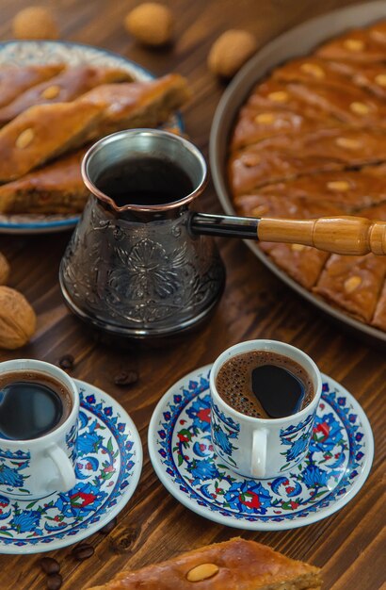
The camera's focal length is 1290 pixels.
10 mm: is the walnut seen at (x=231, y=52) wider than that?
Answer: Yes.
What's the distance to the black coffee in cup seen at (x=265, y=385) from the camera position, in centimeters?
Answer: Around 67.3 cm.
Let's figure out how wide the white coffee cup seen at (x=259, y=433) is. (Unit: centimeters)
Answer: Around 5.2 cm.
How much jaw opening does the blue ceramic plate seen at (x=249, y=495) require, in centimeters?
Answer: Around 11.7 cm.
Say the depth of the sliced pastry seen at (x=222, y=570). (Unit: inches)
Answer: Around 24.4 in.
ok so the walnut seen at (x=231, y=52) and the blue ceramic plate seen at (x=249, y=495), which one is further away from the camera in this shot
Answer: The walnut.
